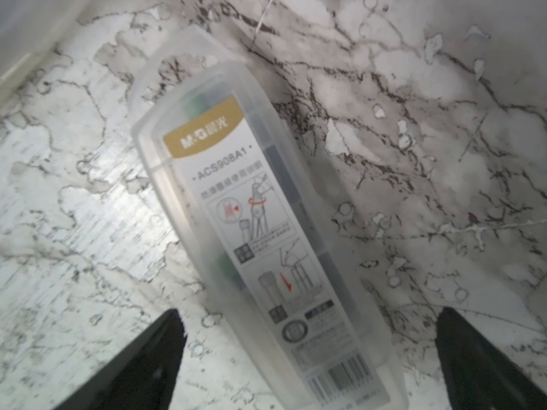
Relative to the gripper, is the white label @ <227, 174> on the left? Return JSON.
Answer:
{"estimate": true}
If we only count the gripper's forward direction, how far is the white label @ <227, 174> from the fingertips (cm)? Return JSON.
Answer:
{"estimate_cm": 1.2}
